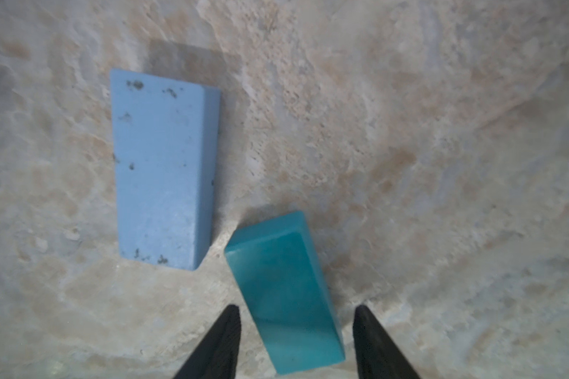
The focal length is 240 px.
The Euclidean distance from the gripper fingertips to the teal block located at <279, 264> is 3cm.
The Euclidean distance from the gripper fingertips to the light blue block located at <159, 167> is 7cm.
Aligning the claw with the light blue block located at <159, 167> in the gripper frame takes 5cm left and 6cm up.
